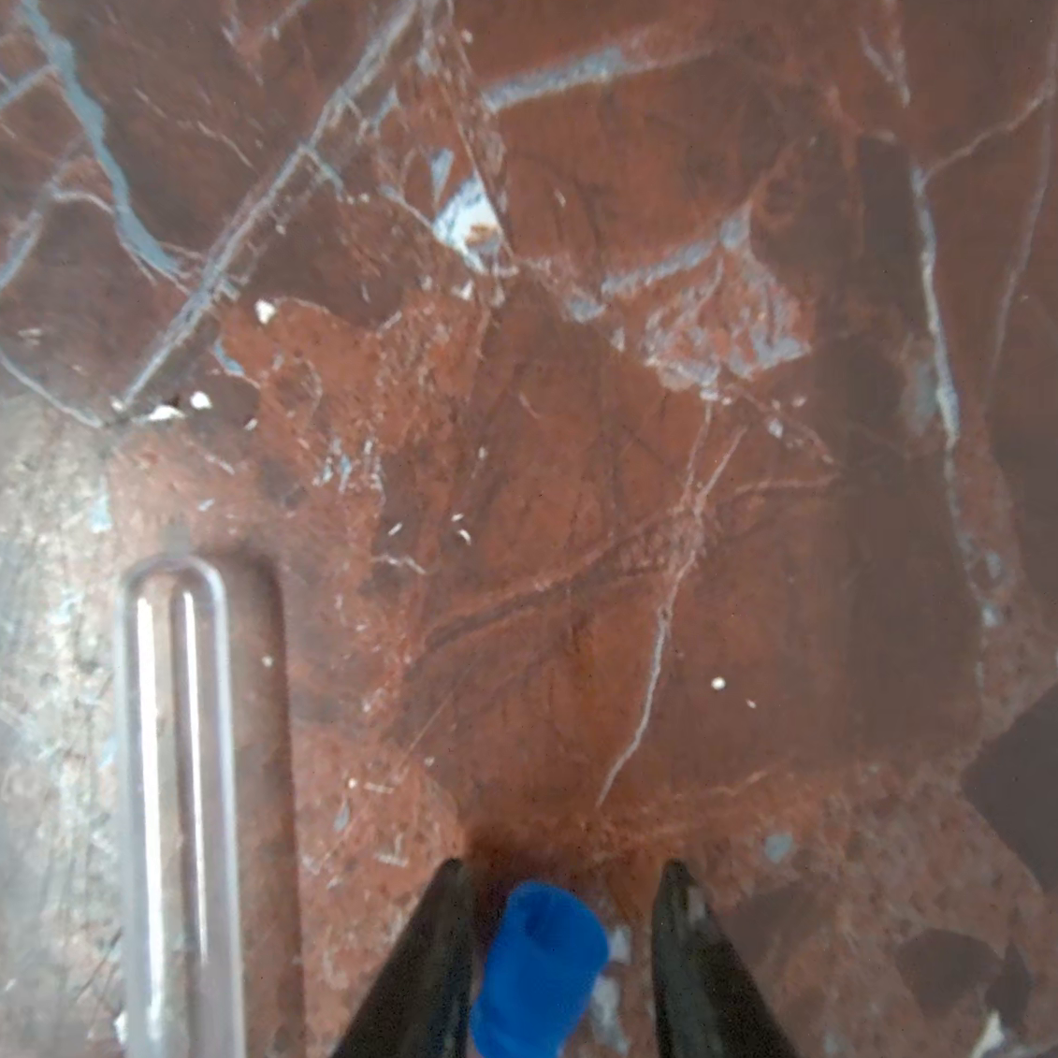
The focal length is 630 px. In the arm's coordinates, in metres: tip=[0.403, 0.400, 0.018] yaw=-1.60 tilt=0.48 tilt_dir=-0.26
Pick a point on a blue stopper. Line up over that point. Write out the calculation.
Blue stopper: pixel (549, 951)
Going straight down, the gripper lands at: (558, 876)
Error right in the image ≈ -0.002 m
Error up in the image ≈ -0.006 m
Image right, in the arm's axes = (cos(yaw), sin(yaw)) = (cos(-1.60), sin(-1.60)) = (-0.029, -1.000)
Image up, in the arm's axes = (-sin(yaw), cos(yaw)) = (1.000, -0.029)
Move = error right · image right + error up · image up = -0.002 · (-0.029, -1.000) + (-0.006) · (1.000, -0.029) = (-0.006, 0.002) m
Goal = tip + move = (0.403, 0.400) + (-0.006, 0.002) = (0.397, 0.402) m
Length of the move = √((-0.006)² + 0.002²) = 0.006 m
Lined up before moving (within 0.02 m)? 0.006 < 0.02, so yes
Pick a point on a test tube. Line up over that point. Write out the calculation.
Test tube: pixel (175, 690)
Going straight down, the gripper lands at: (558, 876)
Error right in the image ≈ -0.056 m
Error up in the image ≈ 0.028 m
Image right, in the arm's axes = (cos(yaw), sin(yaw)) = (cos(-1.60), sin(-1.60)) = (-0.029, -1.000)
Image up, in the arm's axes = (-sin(yaw), cos(yaw)) = (1.000, -0.029)
Move = error right · image right + error up · image up = -0.056 · (-0.029, -1.000) + 0.028 · (1.000, -0.029) = (0.030, 0.055) m
Goal = tip + move = (0.403, 0.400) + (0.030, 0.055) = (0.433, 0.455) m
Length of the move = √(0.030² + 0.055²) = 0.063 m
Lined up before moving (within 0.02 m)? 0.063 ≥ 0.02, so no
